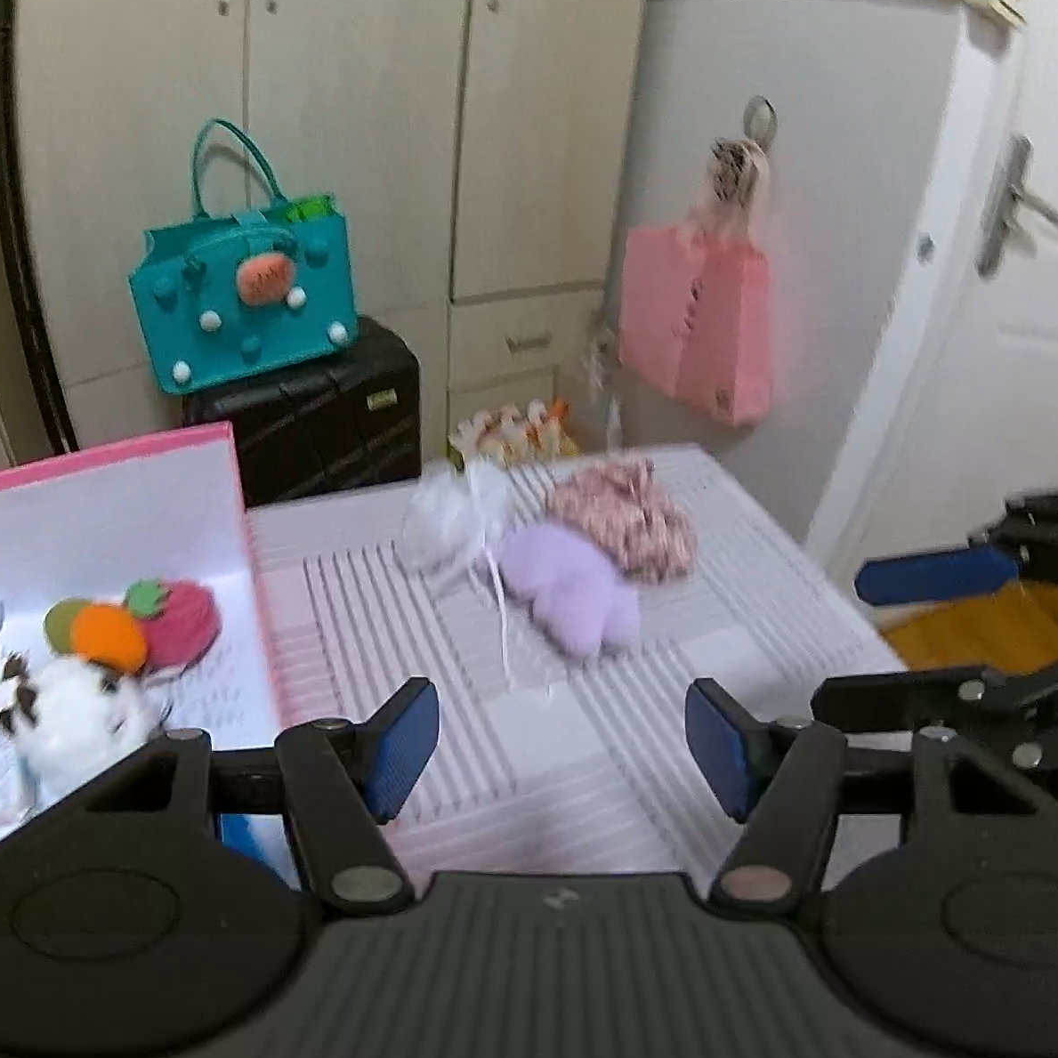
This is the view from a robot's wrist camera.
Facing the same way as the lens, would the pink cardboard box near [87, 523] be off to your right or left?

left

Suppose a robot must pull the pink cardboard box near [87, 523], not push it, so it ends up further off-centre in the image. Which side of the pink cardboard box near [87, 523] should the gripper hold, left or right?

left

